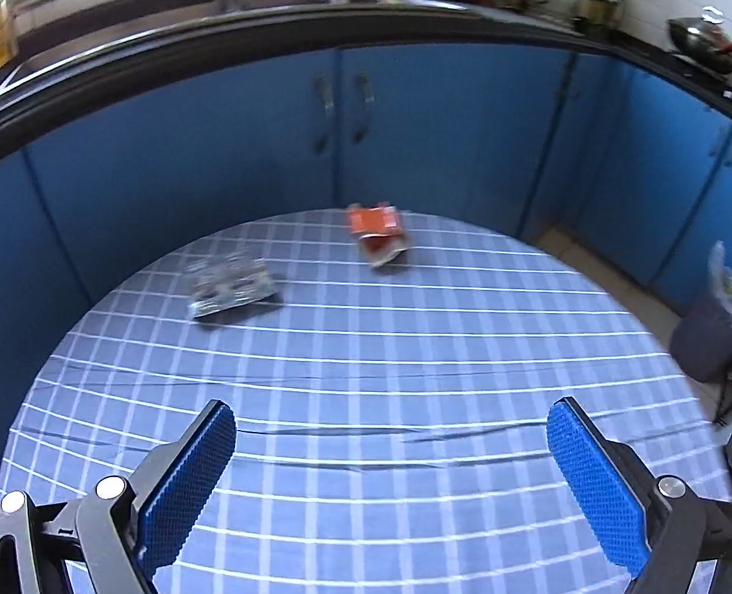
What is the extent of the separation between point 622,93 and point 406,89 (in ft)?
3.16

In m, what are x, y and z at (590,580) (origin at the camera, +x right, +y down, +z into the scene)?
(0.137, 0.177, 0.172)

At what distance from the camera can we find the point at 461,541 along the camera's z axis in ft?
0.65

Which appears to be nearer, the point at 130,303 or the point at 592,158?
the point at 130,303

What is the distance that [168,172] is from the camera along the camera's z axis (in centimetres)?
37.8

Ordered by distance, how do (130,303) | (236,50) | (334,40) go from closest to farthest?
(130,303)
(236,50)
(334,40)

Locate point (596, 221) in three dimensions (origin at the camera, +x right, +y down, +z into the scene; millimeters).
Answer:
(854, -287, 1290)

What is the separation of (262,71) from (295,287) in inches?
9.85

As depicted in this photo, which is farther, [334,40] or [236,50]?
[334,40]

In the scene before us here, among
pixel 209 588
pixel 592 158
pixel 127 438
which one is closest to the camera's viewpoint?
pixel 209 588

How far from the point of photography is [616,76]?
96.4 cm

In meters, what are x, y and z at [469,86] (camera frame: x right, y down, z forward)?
(0.177, -0.373, 0.616)

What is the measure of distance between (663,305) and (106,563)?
1.64 m

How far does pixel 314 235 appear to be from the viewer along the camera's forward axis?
0.38 meters

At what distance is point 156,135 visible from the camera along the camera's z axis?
13.48 inches

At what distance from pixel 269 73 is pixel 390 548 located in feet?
1.48

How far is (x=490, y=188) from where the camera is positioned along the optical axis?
35.52 inches

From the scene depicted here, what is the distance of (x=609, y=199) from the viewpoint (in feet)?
3.96

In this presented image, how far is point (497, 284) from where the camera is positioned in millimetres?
345

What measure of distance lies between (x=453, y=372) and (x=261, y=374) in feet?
0.45

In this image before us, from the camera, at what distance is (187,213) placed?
16.73 inches

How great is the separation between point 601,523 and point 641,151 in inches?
54.63
